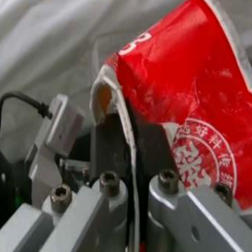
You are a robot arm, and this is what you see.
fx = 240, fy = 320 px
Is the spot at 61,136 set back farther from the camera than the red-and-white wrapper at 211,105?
yes

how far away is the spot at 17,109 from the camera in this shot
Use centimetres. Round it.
35 centimetres

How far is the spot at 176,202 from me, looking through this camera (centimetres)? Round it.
9 centimetres

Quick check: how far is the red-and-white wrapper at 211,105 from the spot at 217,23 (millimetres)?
41 millimetres

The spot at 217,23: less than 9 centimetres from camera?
no

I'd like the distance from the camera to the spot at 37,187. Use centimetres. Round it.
22 centimetres

